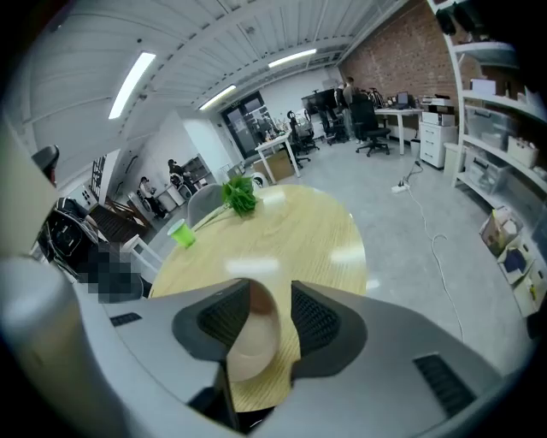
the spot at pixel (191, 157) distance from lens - 3.21 m
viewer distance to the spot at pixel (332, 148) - 3.05 m
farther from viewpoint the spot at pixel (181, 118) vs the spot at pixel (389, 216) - the spot at pixel (181, 118)
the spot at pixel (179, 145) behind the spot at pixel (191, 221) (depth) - 2.27 m
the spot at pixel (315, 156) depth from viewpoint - 2.98 m
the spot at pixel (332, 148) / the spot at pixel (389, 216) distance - 2.86 m
